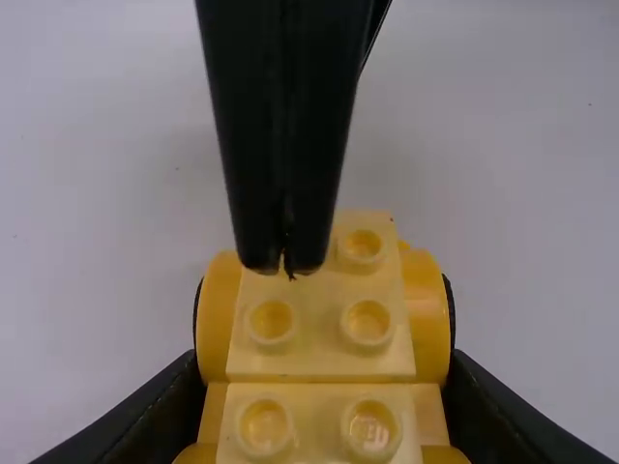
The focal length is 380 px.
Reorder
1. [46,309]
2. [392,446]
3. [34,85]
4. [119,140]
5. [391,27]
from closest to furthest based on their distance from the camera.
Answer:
1. [392,446]
2. [46,309]
3. [119,140]
4. [34,85]
5. [391,27]

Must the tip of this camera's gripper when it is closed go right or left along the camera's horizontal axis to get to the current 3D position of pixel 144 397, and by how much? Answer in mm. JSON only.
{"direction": "left", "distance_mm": 32}

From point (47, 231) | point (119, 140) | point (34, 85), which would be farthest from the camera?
point (34, 85)

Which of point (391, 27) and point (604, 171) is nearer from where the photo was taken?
point (604, 171)

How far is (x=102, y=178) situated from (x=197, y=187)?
1.63 inches

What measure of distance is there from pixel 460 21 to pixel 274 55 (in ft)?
0.841

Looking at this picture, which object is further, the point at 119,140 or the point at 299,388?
the point at 119,140

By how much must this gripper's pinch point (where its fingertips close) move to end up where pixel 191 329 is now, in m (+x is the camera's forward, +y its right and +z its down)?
(0.018, -0.038, -0.006)

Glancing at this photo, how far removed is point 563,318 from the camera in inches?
4.41

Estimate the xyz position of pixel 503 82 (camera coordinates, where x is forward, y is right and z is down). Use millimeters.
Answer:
(195, 97, -80)

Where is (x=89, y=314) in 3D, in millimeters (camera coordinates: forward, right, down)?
(115, -70, 24)

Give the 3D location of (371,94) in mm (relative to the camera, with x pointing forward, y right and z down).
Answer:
(190, 27, -71)

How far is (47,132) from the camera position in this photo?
0.571ft

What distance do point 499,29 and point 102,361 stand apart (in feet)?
0.899

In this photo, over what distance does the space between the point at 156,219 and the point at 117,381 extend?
59 mm

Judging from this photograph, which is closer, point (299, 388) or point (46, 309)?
point (299, 388)

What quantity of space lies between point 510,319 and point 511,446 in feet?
0.191

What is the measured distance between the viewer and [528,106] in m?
0.181

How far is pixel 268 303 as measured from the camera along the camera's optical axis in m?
0.068

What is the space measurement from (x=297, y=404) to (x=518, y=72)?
0.214 metres

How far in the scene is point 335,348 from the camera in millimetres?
65

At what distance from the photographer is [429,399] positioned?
0.075m

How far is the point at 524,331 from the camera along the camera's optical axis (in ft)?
0.360

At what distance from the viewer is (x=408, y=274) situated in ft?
0.271

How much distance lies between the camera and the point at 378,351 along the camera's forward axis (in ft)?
0.211

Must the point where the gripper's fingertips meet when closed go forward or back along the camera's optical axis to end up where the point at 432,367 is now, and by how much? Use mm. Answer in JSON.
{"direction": "back", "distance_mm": 18}

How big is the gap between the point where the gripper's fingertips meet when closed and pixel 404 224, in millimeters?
64
